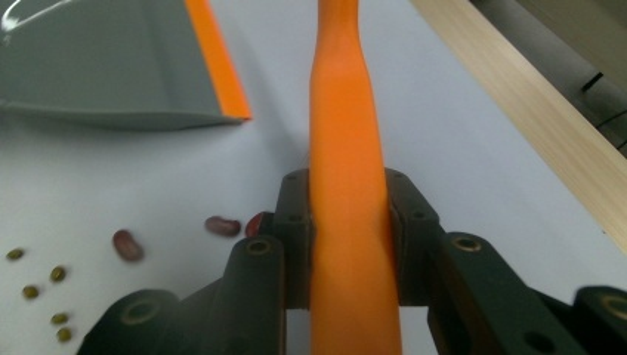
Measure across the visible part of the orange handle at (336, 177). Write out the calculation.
Actual size ≈ 1.9 cm
Edges: (311, 179), (384, 176)
Size in the image = √((384 - 311)² + (179 - 176)²) = 73 px
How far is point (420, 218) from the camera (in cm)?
7.5
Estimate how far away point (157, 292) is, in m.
0.061
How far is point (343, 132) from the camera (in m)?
0.083
